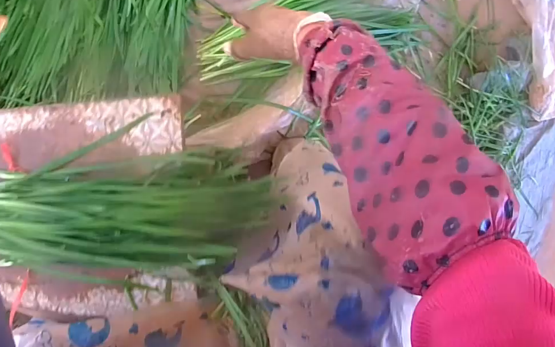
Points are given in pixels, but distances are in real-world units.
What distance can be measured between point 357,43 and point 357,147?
0.100 meters

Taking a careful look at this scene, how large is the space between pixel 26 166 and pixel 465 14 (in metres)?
0.928

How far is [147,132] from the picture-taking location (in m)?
0.397

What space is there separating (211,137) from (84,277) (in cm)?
31.5

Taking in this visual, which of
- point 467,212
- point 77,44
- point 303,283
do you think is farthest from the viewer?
point 77,44

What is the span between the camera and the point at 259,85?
25.35 inches

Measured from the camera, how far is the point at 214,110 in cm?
66.4

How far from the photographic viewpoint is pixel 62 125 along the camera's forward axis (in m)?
0.377

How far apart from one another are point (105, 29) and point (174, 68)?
146 mm

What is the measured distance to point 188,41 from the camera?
0.622 metres

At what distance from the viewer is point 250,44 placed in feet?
1.296

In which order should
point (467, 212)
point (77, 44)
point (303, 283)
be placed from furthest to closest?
1. point (77, 44)
2. point (303, 283)
3. point (467, 212)

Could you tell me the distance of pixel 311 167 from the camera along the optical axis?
496 mm

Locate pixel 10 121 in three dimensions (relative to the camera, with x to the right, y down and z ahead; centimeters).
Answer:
(-35.1, -5.7, 36.2)

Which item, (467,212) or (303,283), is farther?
(303,283)

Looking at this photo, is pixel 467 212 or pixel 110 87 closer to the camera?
pixel 467 212

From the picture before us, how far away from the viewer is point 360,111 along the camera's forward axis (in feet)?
0.952

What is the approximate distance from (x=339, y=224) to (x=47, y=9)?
567mm

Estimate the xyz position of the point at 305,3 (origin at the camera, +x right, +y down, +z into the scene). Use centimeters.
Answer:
(6.4, -30.8, 59.3)

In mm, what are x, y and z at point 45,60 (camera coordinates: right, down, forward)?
(-387, -183, 472)

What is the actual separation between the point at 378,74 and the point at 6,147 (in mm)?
460

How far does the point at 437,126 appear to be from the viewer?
0.242 metres

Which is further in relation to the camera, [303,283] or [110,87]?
[110,87]
